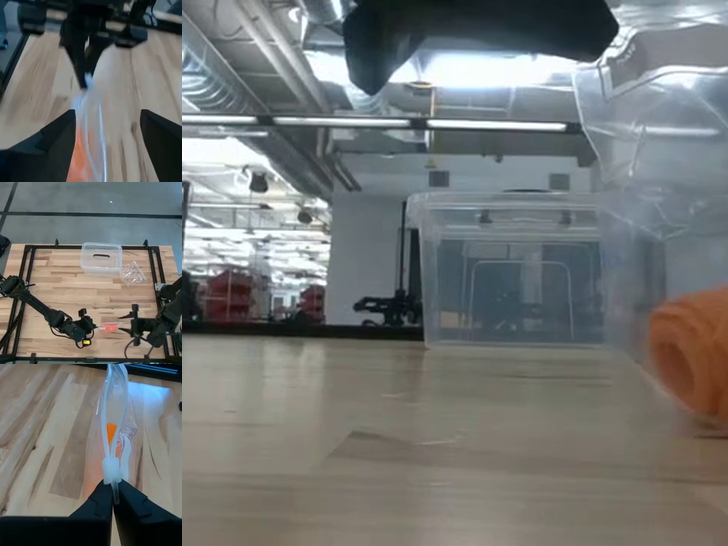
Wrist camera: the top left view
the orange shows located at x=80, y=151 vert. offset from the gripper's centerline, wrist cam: 15.6 centimeters down.
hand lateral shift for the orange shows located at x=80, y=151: 3.7 centimeters left.
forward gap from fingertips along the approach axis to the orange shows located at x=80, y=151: 14.7 centimeters.
